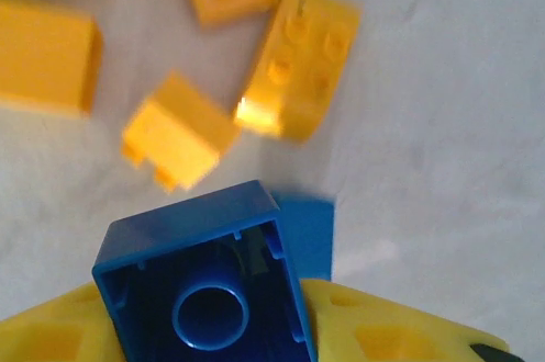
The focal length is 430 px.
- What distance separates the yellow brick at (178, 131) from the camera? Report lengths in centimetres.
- The camera is 14.4 centimetres from the yellow brick at (178, 131).
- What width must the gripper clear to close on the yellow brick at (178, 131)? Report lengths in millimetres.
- Something like 32 millimetres.
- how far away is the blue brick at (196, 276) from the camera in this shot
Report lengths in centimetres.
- 7.9 centimetres from the camera.
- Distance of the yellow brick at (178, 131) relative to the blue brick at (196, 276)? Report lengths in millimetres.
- About 71 millimetres, straight-line.
